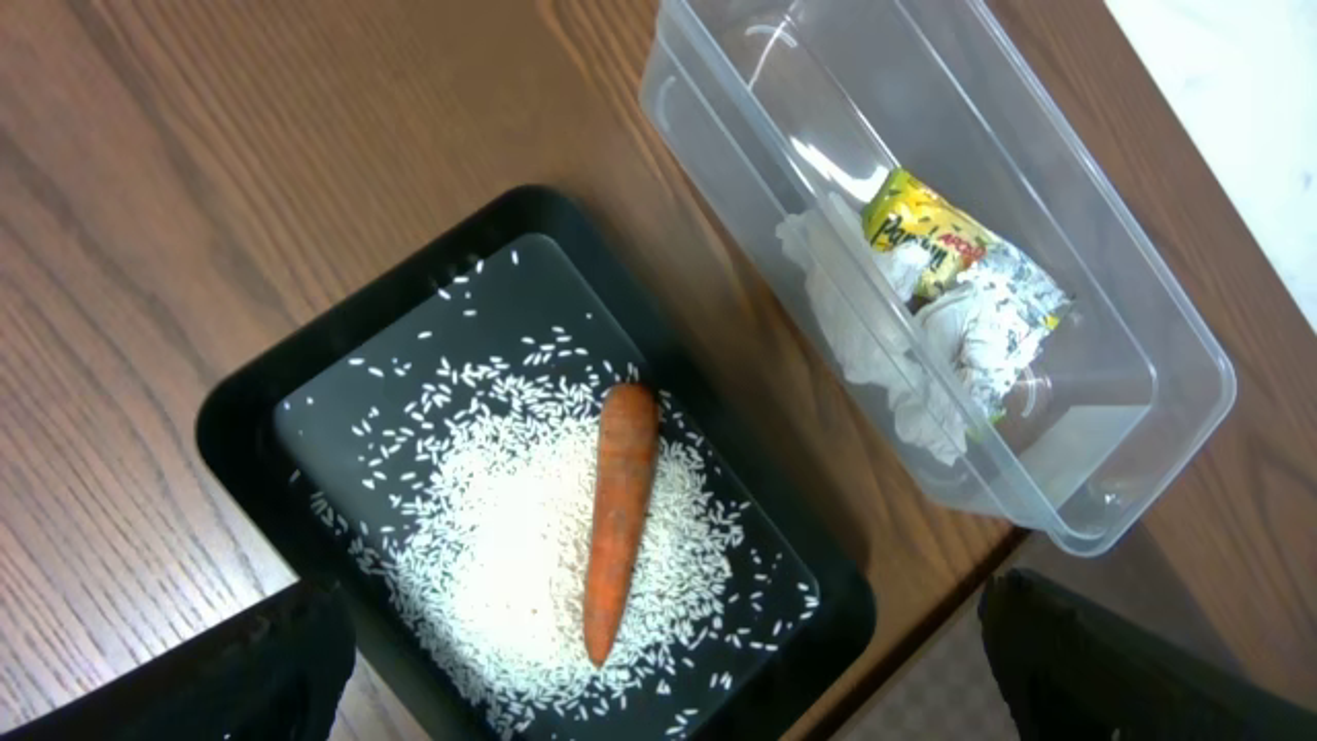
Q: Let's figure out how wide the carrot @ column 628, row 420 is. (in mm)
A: I'd put it at 23 millimetres.
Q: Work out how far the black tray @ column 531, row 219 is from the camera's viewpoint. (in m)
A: About 0.327 metres.
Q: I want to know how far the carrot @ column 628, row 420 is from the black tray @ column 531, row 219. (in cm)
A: The distance is about 11.0 centimetres.
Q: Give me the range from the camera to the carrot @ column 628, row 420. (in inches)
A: Looks like 12.2 inches.
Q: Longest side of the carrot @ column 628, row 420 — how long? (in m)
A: Maybe 0.126 metres.
